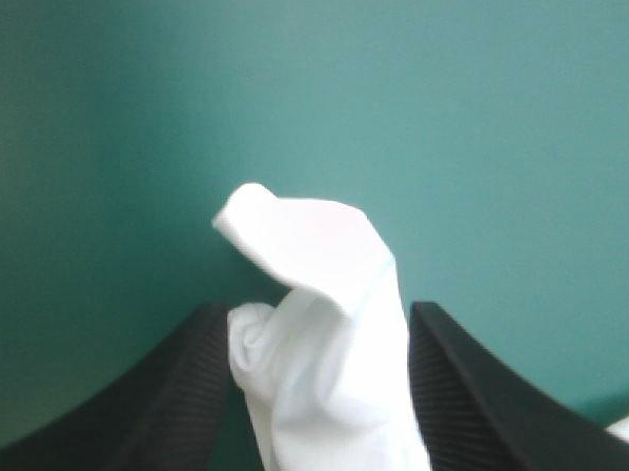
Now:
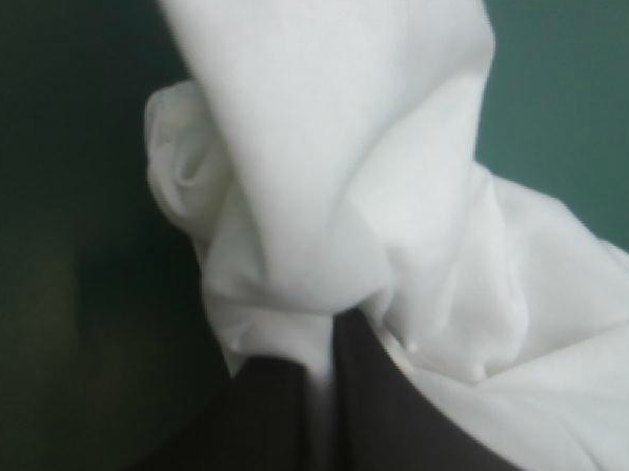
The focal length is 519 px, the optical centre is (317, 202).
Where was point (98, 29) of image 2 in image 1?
[185, 279]
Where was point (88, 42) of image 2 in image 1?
[179, 287]
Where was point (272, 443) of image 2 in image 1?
on the gripper
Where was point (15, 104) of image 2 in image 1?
[135, 327]
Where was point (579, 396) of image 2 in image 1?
out of view
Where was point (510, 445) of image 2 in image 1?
out of view
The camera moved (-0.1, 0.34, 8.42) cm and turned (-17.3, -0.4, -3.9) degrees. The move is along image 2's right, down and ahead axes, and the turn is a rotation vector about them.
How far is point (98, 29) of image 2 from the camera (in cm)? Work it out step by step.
In image 1: (185, 279)
Lens distortion: small
With the camera's turn undone = (185, 279) rotated by (17.3, 0.4, 3.9) degrees = (189, 112)
Shift in x = 189 − 98 = 91 px
Pixels from centre = 189 − 317 = -128 px
Depth = (focal length × move right − pixels from centre × move ahead) ÷ shift = (519 × (-0.1) − (-128) × 8.42) ÷ 91 = (-51.9 − (-1077.76)) ÷ 91 = 1025.86 ÷ 91 = 11.3 cm
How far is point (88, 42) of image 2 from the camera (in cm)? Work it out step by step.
In image 1: (179, 287)
Lens distortion: small
With the camera's turn undone = (179, 287) rotated by (17.3, 0.4, 3.9) degrees = (183, 120)
Shift in x = 183 − 88 = 95 px
Pixels from centre = 183 − 317 = -134 px
Depth = (focal length × move right − pixels from centre × move ahead) ÷ shift = (519 × (-0.1) − (-134) × 8.42) ÷ 95 = (-51.9 − (-1128.28)) ÷ 95 = 1076.38 ÷ 95 = 11.3 cm
